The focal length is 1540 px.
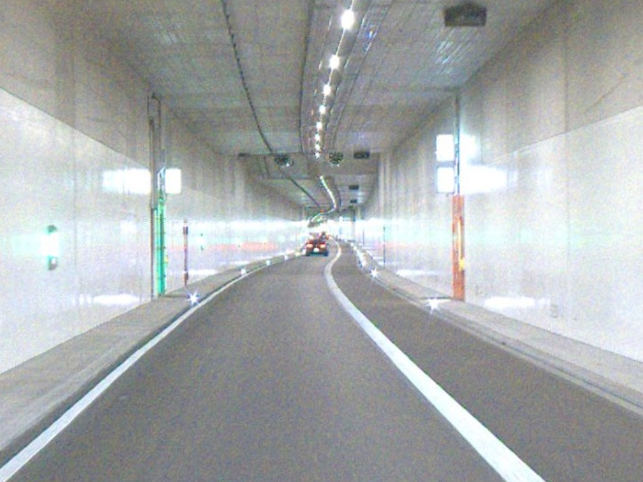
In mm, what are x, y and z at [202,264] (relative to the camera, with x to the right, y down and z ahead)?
(-4417, 822, 57161)

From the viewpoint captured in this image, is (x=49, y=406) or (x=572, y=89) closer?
(x=49, y=406)

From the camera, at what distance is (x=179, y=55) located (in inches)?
1166

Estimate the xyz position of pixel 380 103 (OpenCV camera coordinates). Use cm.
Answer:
(154, -345, 4045)

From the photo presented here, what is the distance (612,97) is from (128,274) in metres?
13.5

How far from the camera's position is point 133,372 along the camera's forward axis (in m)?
18.3

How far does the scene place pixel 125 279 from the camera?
3060cm

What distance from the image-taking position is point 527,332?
86.5 feet

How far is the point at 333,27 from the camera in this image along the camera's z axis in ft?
85.0

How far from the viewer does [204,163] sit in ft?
191

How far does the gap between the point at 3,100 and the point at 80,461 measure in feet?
22.6

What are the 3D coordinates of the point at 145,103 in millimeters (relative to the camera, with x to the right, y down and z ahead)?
(-4047, -3005, 35267)

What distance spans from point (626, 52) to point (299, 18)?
6784 mm

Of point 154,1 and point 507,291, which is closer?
point 154,1

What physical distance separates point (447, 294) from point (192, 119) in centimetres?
909

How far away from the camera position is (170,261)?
42119 millimetres

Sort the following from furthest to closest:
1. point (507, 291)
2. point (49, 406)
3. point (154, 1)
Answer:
point (507, 291)
point (154, 1)
point (49, 406)

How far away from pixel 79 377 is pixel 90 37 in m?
9.33

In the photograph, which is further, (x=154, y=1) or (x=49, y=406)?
(x=154, y=1)

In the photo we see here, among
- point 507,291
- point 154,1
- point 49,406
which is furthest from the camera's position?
point 507,291

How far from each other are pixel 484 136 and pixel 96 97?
1017cm

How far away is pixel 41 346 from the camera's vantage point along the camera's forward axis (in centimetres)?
1965

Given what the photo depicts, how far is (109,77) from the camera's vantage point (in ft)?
91.7
